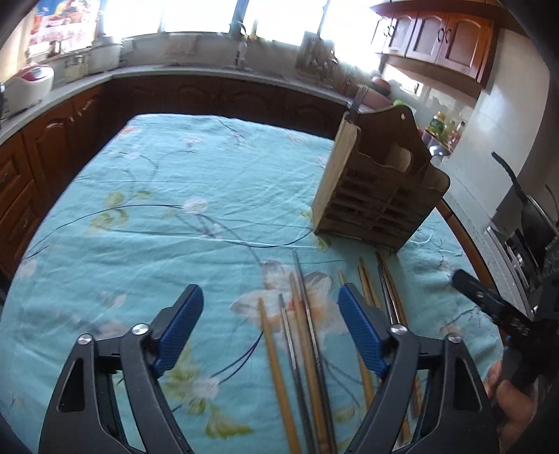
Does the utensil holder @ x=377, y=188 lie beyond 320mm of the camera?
No.
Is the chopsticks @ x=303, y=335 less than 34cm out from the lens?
Yes.
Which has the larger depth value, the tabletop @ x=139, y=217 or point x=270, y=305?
tabletop @ x=139, y=217
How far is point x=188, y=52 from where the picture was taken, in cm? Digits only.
112.7
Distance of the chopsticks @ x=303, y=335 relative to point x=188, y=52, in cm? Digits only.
182.8
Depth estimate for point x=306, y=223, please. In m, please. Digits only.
0.278
